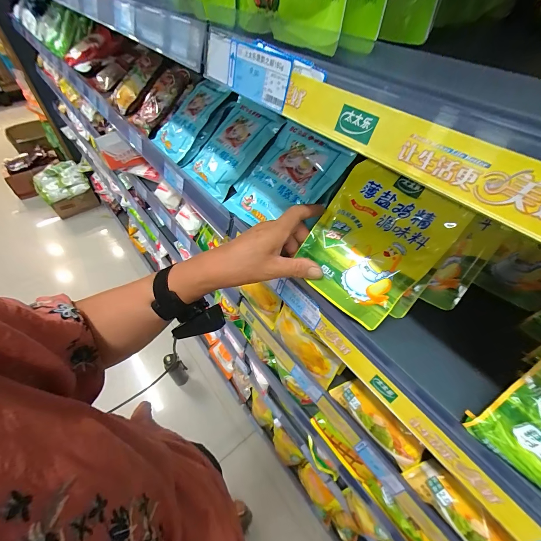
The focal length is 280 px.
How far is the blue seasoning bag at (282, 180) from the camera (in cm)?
45.6
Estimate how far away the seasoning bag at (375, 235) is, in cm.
33.2
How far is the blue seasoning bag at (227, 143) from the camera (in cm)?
52.1
